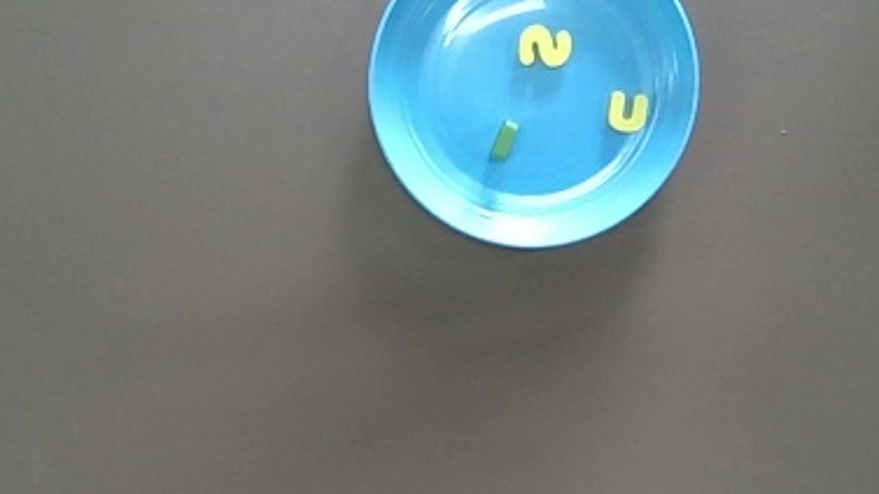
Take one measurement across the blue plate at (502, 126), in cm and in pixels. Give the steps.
Actual span ~ 19.6 cm
Opposite edges: (369, 82), (698, 82)
Apparent span = 698 - 369 = 329 px
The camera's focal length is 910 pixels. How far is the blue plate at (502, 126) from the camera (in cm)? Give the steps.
Depth = focal length * actual span / apparent span = 910 * 19.6 / 329 = 54.2 cm
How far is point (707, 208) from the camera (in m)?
0.574
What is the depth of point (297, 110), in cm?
56.5
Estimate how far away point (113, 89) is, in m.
0.562
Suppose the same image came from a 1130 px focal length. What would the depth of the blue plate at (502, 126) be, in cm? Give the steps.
Depth = focal length * actual span / apparent span = 1130 * 19.6 / 329 = 67.3 cm
